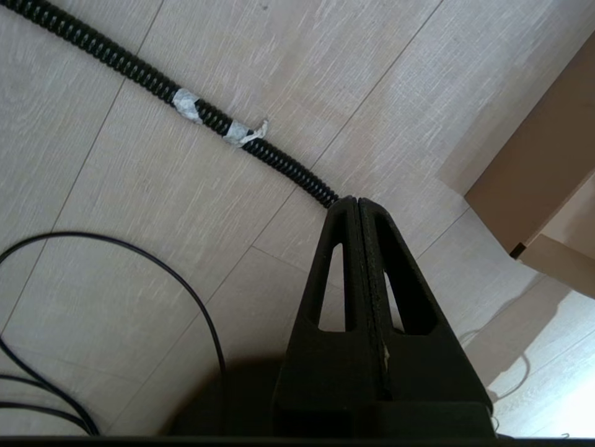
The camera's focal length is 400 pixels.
From the lens, point (236, 175) is about 45.5cm away.
The Euclidean distance from point (228, 88) to point (456, 66) measures 22.7cm.
Measured from the camera, point (104, 104) is 40.3cm away.
From the viewpoint of this photo, point (228, 88) is 40.1cm away.
